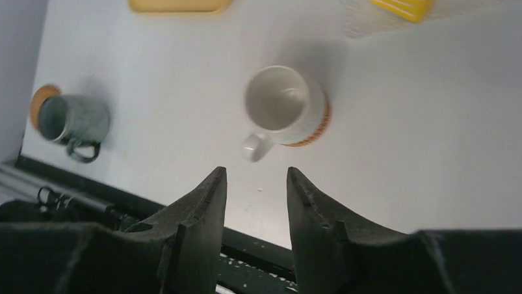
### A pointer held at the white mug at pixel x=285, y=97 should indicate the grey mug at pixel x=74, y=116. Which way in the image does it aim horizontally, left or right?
left

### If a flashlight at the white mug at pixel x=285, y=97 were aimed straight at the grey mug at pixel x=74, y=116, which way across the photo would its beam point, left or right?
left

